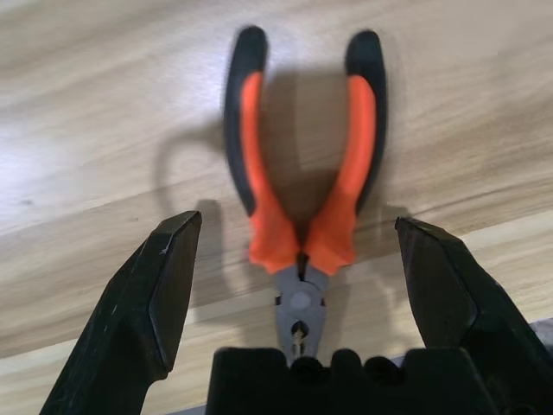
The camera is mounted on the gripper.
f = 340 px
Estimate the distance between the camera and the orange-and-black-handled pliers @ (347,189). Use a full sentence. In camera coordinates, the orange-and-black-handled pliers @ (347,189) have a depth of 12.0 centimeters.
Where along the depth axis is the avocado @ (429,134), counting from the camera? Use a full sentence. This image doesn't seem to have an avocado in it.
